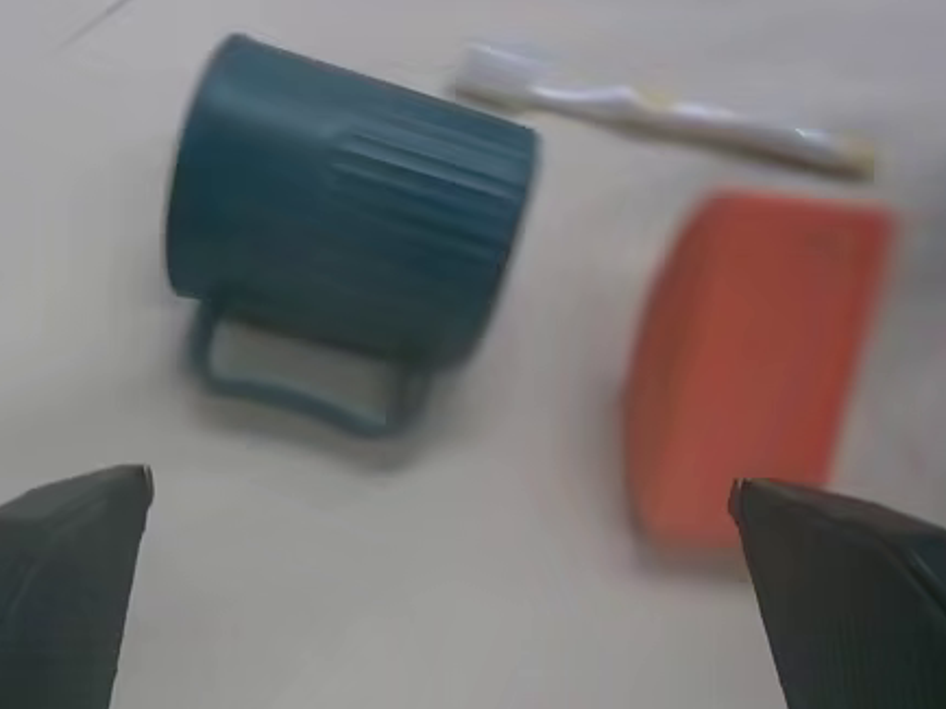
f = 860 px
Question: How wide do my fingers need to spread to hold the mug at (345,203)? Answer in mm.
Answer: 89 millimetres

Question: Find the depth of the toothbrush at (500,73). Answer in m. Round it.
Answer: 0.33 metres

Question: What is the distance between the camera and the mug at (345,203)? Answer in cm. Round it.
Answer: 22 centimetres

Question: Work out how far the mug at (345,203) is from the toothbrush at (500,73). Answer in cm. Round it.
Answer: 14 centimetres

